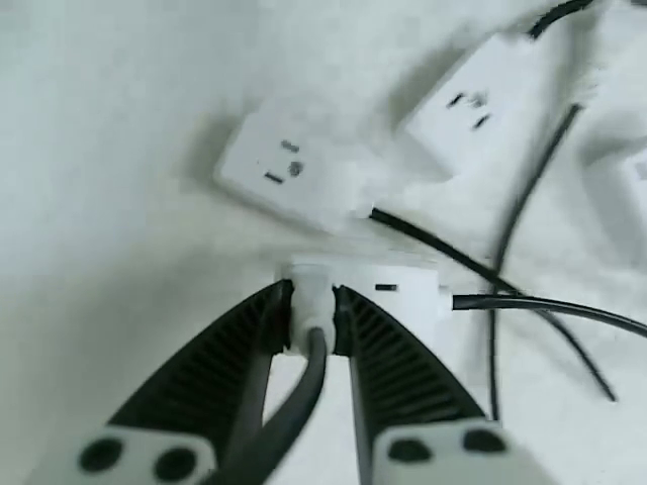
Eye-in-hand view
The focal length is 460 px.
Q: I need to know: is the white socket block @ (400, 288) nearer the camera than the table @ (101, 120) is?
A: yes
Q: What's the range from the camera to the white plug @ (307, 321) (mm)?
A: 125mm
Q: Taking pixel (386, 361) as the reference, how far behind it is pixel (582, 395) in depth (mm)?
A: 84mm
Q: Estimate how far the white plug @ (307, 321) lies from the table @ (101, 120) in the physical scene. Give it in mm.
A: 121mm
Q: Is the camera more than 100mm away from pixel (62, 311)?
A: yes
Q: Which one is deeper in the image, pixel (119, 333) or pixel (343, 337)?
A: pixel (119, 333)
